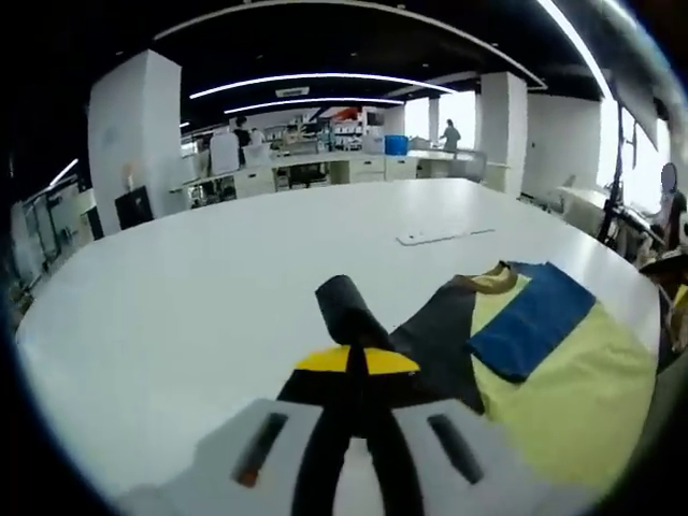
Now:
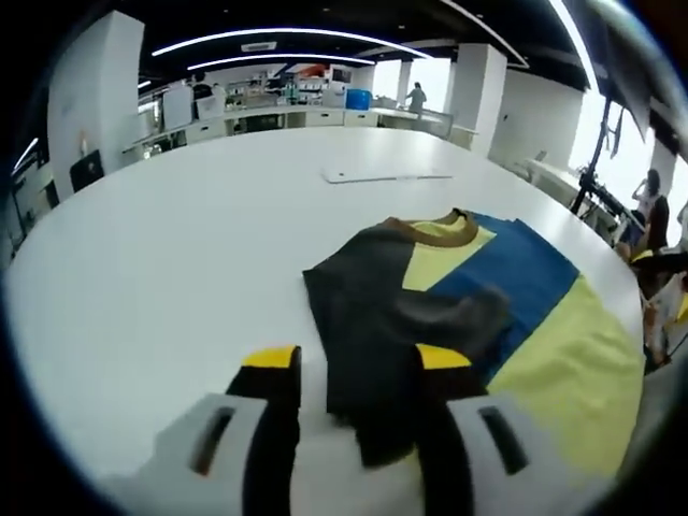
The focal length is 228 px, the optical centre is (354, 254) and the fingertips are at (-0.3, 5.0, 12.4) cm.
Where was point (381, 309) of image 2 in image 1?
[453, 348]
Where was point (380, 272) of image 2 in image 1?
[455, 317]
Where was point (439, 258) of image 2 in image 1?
[492, 303]
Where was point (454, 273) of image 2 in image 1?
[502, 313]
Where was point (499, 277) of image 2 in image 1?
[534, 312]
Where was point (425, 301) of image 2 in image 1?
[483, 337]
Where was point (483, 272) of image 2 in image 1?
[522, 309]
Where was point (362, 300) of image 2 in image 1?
[438, 344]
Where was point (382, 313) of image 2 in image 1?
[453, 352]
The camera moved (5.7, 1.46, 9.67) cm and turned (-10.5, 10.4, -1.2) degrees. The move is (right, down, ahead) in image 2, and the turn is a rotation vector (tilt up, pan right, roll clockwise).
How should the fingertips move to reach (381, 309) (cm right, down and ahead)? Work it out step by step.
Match in image 1: (453, 348)
Lens distortion: too large to triangulate
Depth by eye ≈ 16.5 cm
Right of the camera = (x − centre x) × depth ÷ focal length = (381 − 354) × 16.5 ÷ 228 = 2.0 cm
Down from the camera = (y − centre y) × depth ÷ focal length = (309 − 254) × 16.5 ÷ 228 = 4.0 cm
From the fingertips = (right, down, depth) − fingertips = (2.0, 4.0, 16.5) − (-0.3, 5.0, 12.4) = (2.3, -1.0, 4.1) cm
Between the fingers? no
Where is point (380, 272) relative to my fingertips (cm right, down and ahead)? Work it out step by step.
Match in image 1: (455, 317)
Lens distortion: too large to triangulate
Depth by eye ≈ 19.4 cm
Right of the camera = (x − centre x) × depth ÷ focal length = (380 − 354) × 19.4 ÷ 228 = 2.2 cm
Down from the camera = (y − centre y) × depth ÷ focal length = (272 − 254) × 19.4 ÷ 228 = 1.5 cm
From the fingertips = (right, down, depth) − fingertips = (2.2, 1.5, 19.4) − (-0.3, 5.0, 12.4) = (2.5, -3.5, 7.0) cm
Between the fingers? no
